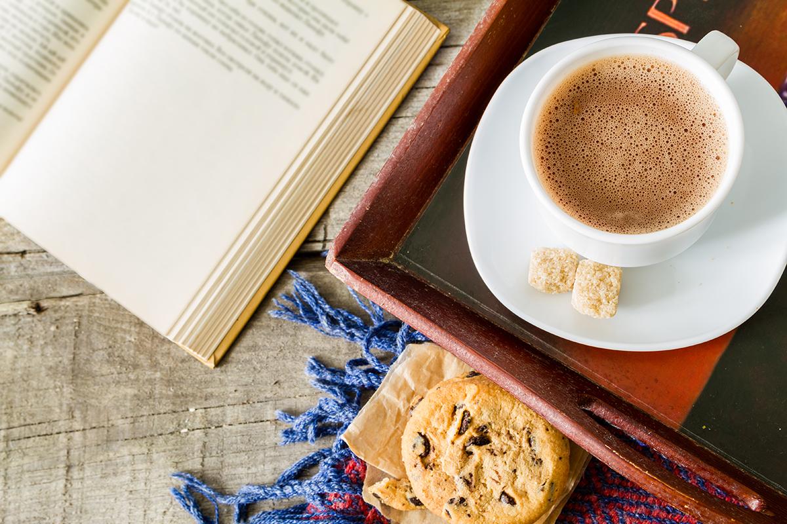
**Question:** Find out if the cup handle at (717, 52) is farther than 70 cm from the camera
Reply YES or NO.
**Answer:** NO

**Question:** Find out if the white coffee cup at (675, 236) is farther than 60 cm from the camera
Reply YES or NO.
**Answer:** NO

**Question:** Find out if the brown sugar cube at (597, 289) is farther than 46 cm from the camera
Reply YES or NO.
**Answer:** NO

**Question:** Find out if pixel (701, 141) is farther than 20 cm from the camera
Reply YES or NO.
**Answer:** YES

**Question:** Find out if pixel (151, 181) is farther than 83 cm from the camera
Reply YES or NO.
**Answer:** NO

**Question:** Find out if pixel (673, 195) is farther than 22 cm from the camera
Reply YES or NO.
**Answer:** YES

